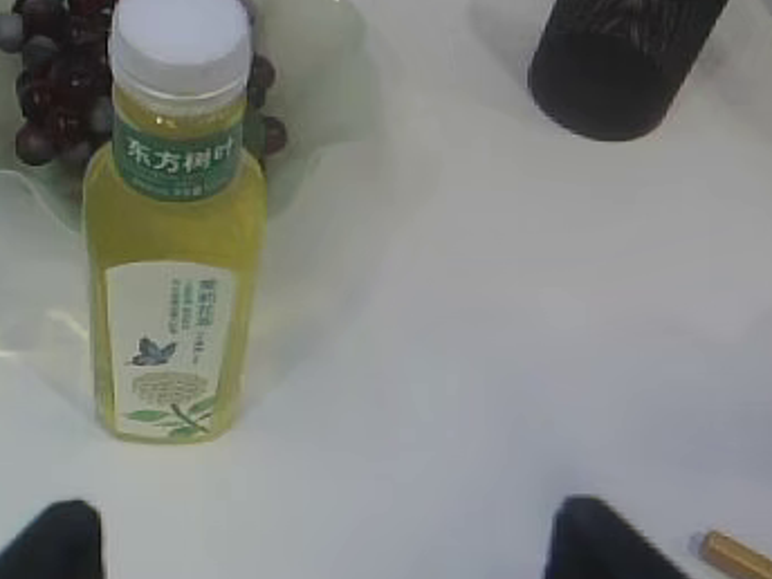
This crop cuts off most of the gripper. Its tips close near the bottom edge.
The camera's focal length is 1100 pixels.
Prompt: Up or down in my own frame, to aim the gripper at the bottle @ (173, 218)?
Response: down

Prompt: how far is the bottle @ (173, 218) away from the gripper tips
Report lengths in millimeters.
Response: 240

